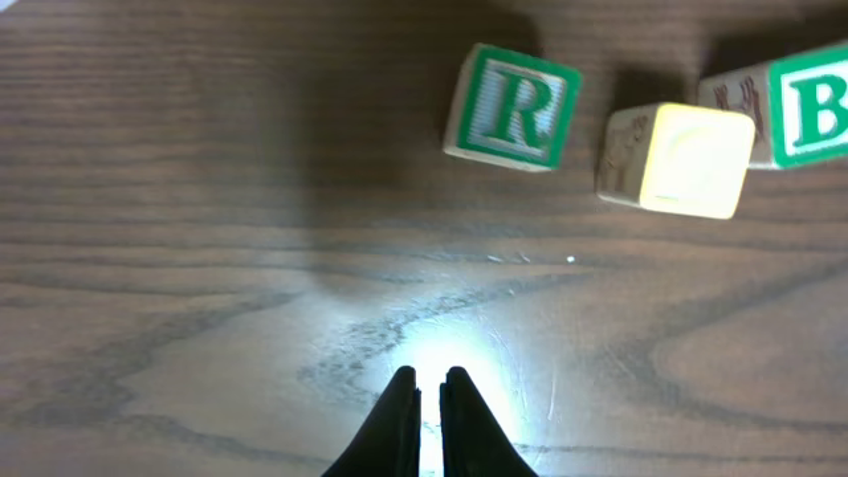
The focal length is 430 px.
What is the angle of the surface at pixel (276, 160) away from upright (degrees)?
90
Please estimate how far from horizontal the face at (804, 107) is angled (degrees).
2
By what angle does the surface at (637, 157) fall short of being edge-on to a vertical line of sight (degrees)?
2
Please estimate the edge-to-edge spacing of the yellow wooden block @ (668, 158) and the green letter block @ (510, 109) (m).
0.02
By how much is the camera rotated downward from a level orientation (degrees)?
79
